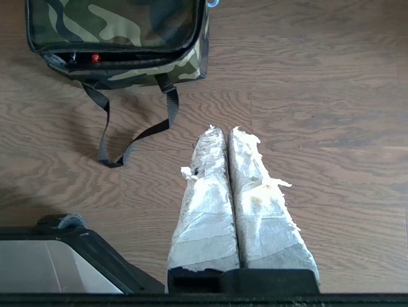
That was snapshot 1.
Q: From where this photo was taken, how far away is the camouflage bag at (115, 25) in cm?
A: ~47.7 cm
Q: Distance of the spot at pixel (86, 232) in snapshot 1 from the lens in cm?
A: ~41.3 cm
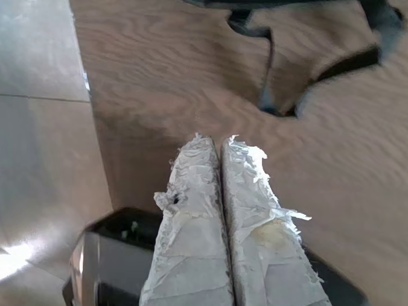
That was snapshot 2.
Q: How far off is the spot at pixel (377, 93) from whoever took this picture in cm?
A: ~52.1 cm
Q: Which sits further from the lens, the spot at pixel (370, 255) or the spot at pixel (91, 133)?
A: the spot at pixel (91, 133)
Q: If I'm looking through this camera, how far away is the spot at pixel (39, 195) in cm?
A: ~109.9 cm
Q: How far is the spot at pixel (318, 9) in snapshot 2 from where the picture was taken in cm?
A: ~51.8 cm
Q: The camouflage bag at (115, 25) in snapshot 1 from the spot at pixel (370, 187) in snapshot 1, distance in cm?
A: ~59.9 cm
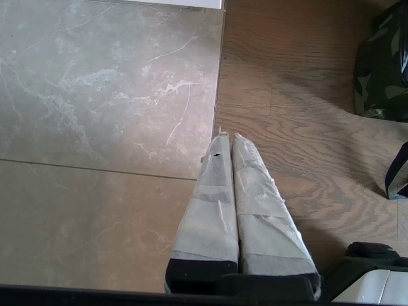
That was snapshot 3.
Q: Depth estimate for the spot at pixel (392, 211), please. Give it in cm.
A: ~62.2 cm
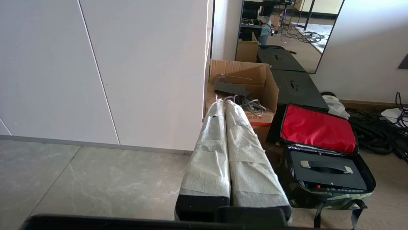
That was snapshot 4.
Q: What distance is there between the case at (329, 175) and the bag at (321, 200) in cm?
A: ~10.4 cm
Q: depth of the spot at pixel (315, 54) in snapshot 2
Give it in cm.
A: ~54.5 cm
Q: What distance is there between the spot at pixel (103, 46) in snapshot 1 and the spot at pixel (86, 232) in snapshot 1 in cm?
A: ~31.5 cm
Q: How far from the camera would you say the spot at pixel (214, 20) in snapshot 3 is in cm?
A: ~69.0 cm
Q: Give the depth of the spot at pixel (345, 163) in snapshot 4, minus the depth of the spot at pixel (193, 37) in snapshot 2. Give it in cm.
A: 17.7 cm
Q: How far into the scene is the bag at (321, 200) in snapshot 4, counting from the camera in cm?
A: ~72.1 cm
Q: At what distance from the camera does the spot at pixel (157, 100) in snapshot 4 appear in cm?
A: ~73.7 cm
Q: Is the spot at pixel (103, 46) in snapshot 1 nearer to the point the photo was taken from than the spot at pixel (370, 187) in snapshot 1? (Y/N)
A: Y
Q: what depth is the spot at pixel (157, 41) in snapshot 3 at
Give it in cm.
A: ~68.4 cm
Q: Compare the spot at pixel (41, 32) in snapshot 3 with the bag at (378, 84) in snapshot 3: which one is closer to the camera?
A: the bag at (378, 84) in snapshot 3
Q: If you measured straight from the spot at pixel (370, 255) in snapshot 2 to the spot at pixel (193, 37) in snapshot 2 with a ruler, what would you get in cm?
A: ~44.1 cm
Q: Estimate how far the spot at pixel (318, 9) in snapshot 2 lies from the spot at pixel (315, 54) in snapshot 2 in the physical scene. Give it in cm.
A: ~5.7 cm
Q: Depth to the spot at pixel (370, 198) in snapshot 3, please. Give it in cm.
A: ~62.6 cm
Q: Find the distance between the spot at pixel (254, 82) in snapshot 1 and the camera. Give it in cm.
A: ~62.4 cm
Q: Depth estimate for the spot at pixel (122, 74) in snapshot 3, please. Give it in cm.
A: ~67.0 cm
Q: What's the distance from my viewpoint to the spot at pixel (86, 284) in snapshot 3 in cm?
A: ~59.7 cm
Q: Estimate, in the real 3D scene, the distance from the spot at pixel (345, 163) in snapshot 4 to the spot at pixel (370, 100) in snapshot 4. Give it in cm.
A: ~82.7 cm
